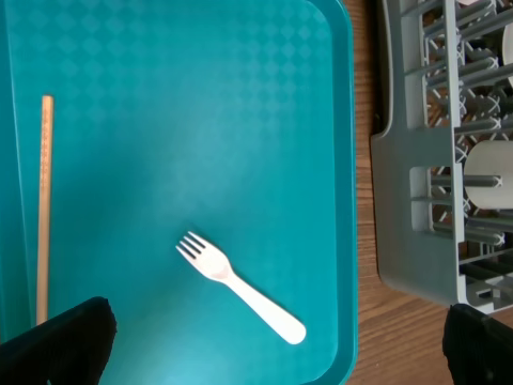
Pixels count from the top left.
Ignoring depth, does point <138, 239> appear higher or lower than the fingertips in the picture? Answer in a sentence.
Point <138, 239> is higher in the picture.

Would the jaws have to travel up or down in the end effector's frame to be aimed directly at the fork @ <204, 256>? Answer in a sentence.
For pointing at the fork @ <204, 256>, the required vertical shift in the tool frame is down.

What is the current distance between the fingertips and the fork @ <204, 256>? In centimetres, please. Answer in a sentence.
The separation between the fingertips and the fork @ <204, 256> measures 22.4 cm.

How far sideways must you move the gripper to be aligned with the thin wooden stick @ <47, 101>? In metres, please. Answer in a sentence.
For the fingers to line up with the thin wooden stick @ <47, 101>, the hand should shift 0.179 m left.

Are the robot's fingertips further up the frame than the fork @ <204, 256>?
No.

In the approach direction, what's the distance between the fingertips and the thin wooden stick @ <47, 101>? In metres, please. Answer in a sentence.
Ignoring sideways offset, the thin wooden stick @ <47, 101> is ahead of the fingertips along the tool axis by 0.197 m.

